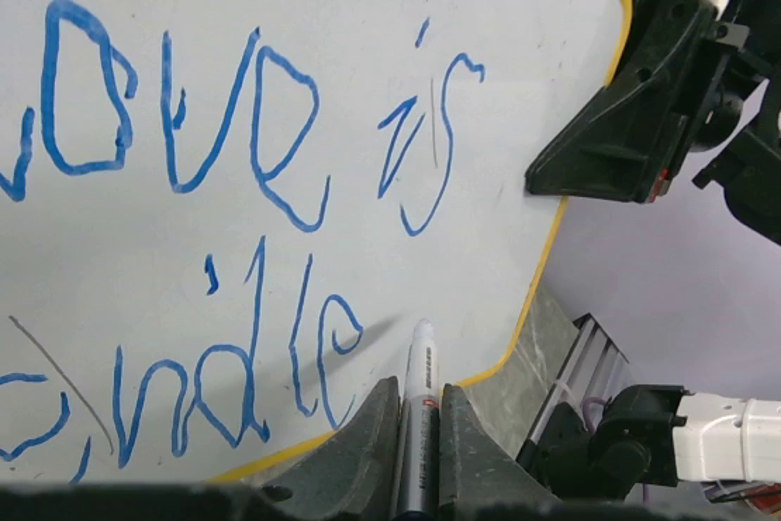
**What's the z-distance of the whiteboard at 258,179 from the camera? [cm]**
16.2

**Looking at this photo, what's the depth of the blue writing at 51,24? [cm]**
11.2

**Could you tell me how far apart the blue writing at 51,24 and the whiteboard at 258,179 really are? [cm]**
5.9

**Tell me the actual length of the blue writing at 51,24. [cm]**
3.4

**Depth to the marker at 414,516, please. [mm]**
93

